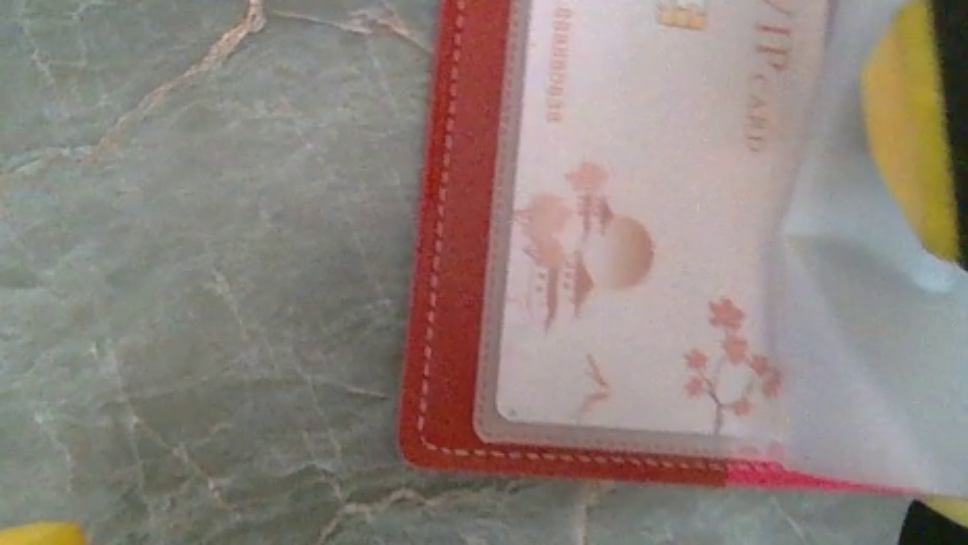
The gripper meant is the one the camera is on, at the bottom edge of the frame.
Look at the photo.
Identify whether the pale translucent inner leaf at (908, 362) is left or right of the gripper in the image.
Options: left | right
right
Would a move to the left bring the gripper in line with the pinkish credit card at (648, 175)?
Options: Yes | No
No
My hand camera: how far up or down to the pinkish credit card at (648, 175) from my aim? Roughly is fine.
up: 2 cm
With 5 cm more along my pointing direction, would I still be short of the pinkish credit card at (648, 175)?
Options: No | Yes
Yes
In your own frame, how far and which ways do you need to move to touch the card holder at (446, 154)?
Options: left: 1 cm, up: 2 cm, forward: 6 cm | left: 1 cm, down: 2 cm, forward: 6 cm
left: 1 cm, up: 2 cm, forward: 6 cm
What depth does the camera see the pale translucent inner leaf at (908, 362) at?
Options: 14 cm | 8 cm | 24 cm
14 cm
